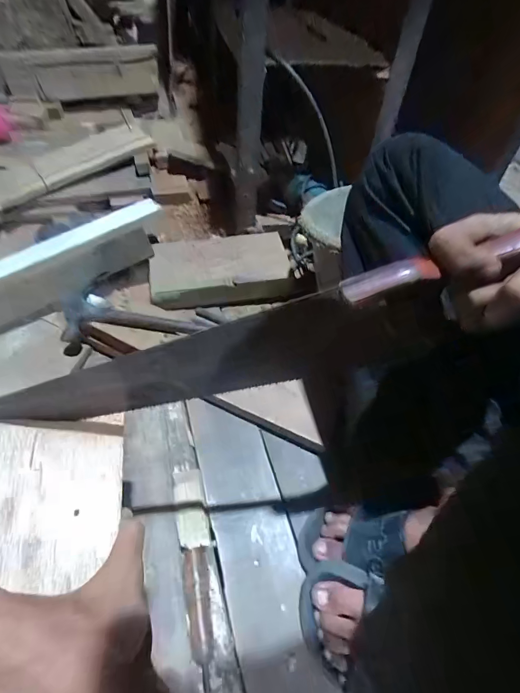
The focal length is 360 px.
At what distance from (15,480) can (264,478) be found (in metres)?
0.330

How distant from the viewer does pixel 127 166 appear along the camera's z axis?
86.9cm

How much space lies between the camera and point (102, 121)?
1090 mm

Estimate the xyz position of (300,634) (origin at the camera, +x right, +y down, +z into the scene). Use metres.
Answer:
(0.046, 0.334, 0.413)

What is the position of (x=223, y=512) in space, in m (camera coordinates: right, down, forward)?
(-0.051, 0.229, 0.492)

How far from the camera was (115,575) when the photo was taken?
25.1cm

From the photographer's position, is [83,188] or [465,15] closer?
[465,15]

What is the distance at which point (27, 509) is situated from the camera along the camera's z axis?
272 millimetres

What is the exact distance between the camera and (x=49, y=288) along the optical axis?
65.9 centimetres

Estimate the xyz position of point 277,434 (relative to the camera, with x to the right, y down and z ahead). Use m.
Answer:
(0.027, 0.138, 0.557)

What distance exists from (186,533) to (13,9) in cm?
140.5

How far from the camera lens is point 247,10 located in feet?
1.704

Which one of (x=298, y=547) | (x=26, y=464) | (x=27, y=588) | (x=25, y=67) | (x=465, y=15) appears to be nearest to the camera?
(x=27, y=588)

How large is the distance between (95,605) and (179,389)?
158 millimetres

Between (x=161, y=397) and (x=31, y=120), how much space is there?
3.626 ft

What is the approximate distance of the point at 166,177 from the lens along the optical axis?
89.6cm

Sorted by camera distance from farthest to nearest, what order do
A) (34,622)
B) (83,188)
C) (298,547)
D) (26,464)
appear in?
(83,188)
(298,547)
(26,464)
(34,622)

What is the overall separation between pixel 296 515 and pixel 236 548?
0.091 m

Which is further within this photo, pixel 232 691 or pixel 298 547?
pixel 298 547

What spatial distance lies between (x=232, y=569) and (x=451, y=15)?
2.964ft

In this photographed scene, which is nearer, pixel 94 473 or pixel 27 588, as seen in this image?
pixel 27 588

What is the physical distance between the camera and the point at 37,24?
101.6 cm

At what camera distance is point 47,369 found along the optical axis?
616 mm
